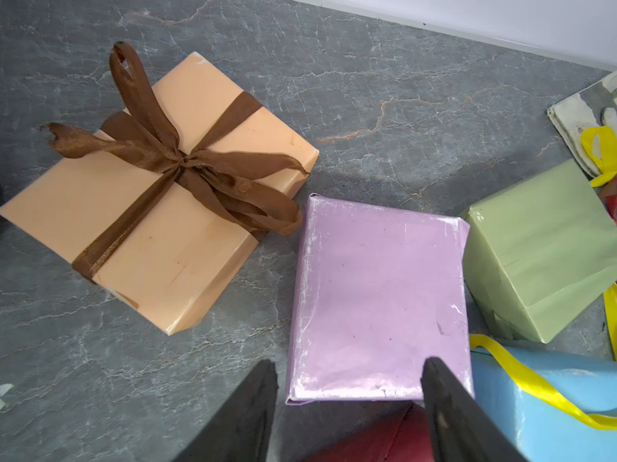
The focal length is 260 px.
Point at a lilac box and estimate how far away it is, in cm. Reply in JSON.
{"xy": [375, 295], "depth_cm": 18.8}
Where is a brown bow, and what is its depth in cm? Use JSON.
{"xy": [182, 160], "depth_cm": 18.6}
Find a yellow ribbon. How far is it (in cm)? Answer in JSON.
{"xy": [539, 384], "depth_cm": 19.6}
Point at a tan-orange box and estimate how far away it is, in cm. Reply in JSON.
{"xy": [168, 240], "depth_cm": 18.0}
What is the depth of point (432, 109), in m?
0.356
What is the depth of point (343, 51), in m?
0.343
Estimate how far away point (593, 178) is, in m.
0.402
